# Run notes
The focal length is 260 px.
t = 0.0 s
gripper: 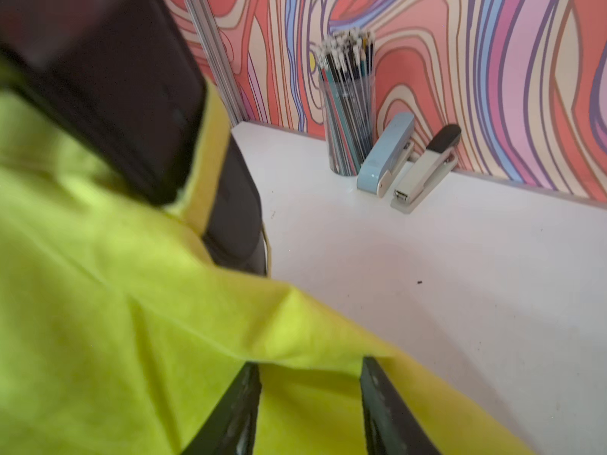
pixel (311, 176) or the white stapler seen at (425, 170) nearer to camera The white stapler seen at (425, 170)
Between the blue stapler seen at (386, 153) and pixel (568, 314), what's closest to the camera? Pixel (568, 314)
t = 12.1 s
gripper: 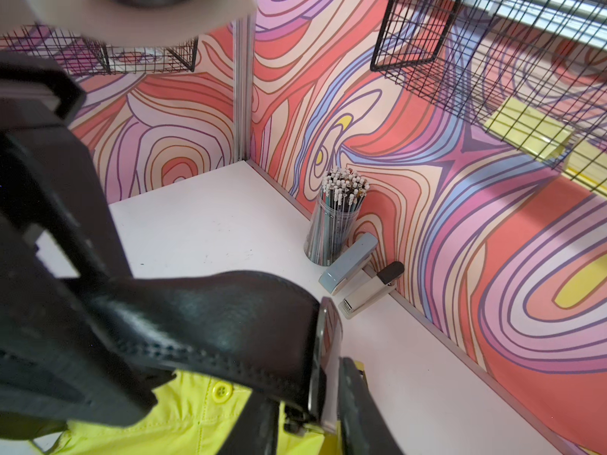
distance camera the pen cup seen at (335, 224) 0.478 meters
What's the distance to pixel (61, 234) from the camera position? 0.074 meters
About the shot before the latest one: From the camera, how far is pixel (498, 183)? 0.386 meters
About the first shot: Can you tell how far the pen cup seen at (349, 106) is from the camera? 0.373 meters
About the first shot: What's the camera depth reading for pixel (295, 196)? 0.457 meters
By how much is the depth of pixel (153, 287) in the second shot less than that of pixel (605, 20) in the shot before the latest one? 0.181 meters
